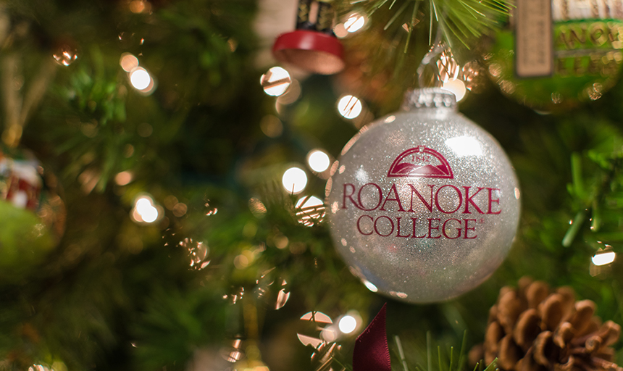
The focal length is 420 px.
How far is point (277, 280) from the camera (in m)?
0.232
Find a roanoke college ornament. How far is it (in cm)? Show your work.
Pixel: (423, 201)
Edges: (416, 301), (432, 88)
Apparent size = √((432 − 416)² + (301 − 88)²) = 214 px
Real size ≈ 9.0 cm
Depth = focal length × real size / apparent size = 420 × 9.0 / 214 = 17.7 cm
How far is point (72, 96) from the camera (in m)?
0.224
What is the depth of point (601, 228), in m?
0.206
